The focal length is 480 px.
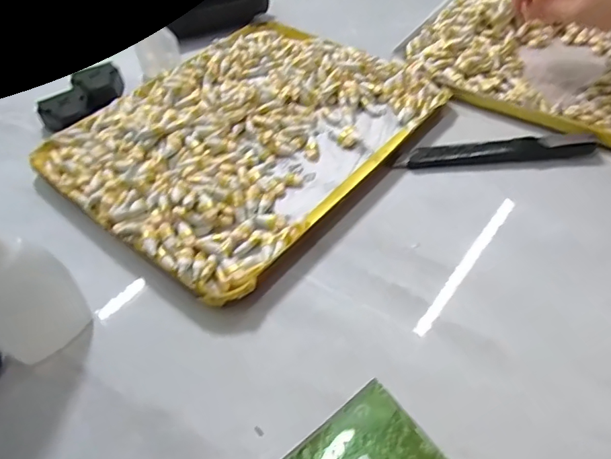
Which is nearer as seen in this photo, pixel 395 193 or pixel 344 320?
pixel 344 320

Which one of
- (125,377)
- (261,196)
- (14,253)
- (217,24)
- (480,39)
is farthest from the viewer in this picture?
(217,24)

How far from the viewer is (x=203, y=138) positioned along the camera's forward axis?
1.110 ft

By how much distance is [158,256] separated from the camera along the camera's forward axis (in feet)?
0.889

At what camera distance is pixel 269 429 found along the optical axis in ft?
0.716

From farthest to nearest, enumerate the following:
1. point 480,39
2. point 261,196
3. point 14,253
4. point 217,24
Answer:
point 217,24 > point 480,39 > point 261,196 > point 14,253

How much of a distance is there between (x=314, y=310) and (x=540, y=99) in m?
0.237

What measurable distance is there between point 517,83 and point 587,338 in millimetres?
213

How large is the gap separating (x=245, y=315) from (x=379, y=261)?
0.265ft

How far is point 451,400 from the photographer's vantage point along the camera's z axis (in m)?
0.218

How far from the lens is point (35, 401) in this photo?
0.231 m

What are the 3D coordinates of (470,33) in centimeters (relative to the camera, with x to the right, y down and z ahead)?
(13.8, -16.3, 40.2)

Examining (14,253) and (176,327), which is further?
(176,327)

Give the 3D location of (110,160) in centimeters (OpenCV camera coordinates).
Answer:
(-13.0, -4.6, 32.1)

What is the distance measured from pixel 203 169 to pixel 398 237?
13.3cm

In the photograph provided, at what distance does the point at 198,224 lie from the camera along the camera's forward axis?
0.287m

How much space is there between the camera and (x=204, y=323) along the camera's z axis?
25.4 centimetres

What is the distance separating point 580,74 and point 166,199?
330 mm

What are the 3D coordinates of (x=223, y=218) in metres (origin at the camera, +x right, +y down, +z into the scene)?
(-0.050, -0.007, 0.293)

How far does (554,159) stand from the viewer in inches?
12.46

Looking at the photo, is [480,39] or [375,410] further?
[480,39]

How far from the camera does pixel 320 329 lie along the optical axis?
0.247 m

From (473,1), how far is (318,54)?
15.1 cm
